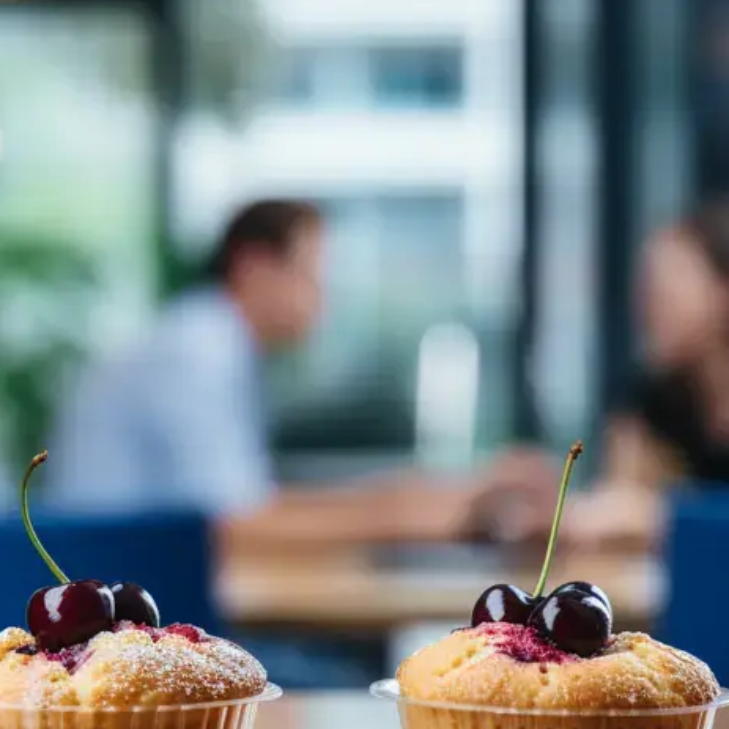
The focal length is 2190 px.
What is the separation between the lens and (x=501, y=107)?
28.4ft

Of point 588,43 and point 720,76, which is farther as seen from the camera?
point 588,43

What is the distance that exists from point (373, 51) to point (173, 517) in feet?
20.4

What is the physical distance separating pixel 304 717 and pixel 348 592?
1.47 metres

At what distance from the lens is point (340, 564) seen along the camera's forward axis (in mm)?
3459

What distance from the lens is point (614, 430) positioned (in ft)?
15.9

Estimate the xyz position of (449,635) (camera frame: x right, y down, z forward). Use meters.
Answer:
(0.04, 0.13, 1.03)

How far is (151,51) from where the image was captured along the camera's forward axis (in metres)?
8.64

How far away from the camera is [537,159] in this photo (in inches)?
337

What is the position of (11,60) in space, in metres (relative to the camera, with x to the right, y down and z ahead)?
(-1.38, -1.19, 8.62)

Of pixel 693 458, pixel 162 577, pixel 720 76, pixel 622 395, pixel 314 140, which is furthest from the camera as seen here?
pixel 314 140

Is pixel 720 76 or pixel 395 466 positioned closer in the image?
pixel 720 76

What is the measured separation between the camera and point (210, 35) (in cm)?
862

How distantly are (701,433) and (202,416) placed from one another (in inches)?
41.5

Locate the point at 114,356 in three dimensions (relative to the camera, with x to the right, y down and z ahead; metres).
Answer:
(-0.46, -0.01, 4.03)

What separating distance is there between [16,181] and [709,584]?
633cm

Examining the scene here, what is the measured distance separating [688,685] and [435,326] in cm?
767

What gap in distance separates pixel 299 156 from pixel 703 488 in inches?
176

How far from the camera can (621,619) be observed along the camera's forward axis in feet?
9.17

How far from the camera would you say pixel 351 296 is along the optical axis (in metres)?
8.56

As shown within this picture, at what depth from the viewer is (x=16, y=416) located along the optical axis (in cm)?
808

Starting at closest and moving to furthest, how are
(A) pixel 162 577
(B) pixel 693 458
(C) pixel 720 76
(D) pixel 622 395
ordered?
(A) pixel 162 577 → (B) pixel 693 458 → (C) pixel 720 76 → (D) pixel 622 395

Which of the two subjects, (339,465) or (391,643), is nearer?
(391,643)
